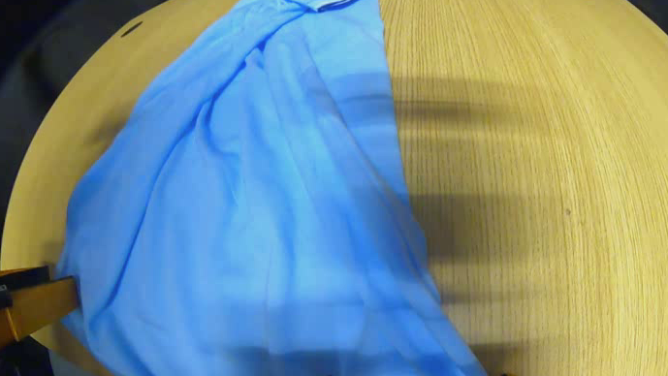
| depth order the spot at pixel [181, 262] vs the spot at pixel [340, 322] - farther | spot at pixel [181, 262] |
| depth reading for the spot at pixel [667, 277] (centimeters) | 10.6 |
| camera range to the spot at pixel [321, 233] (centimeters) | 15.8 |
